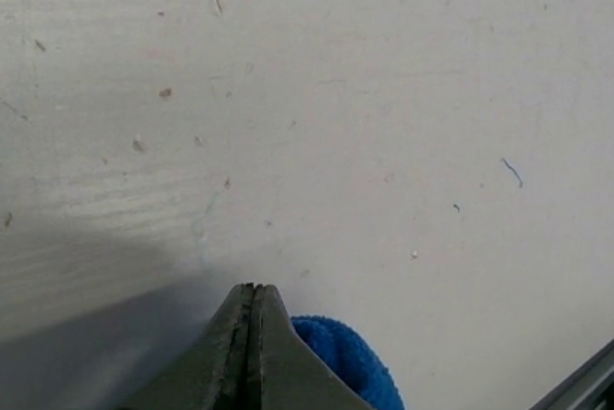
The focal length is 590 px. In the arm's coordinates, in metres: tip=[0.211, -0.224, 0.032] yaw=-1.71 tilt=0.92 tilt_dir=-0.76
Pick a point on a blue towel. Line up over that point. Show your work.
Blue towel: pixel (350, 364)
Going straight down, the gripper lands at: (204, 272)
Gap right in the picture ≈ 0.020 m
Gap up in the picture ≈ -0.019 m
Picture right, in the arm's axes = (cos(yaw), sin(yaw)) = (cos(-1.71), sin(-1.71)) = (-0.139, -0.990)
Picture up, in the arm's axes = (-sin(yaw), cos(yaw)) = (0.990, -0.139)
Move = gap right * picture right + gap up * picture up = 0.020 * (-0.139, -0.990) + (-0.019) * (0.990, -0.139) = (-0.022, -0.017) m
Target = tip + move = (0.211, -0.224) + (-0.022, -0.017) = (0.189, -0.241) m
Length of the move = sqrt((-0.022)^2 + (-0.017)^2) = 0.028 m
Lined up already (within 0.02 m)? 0.028 >= 0.02, so no
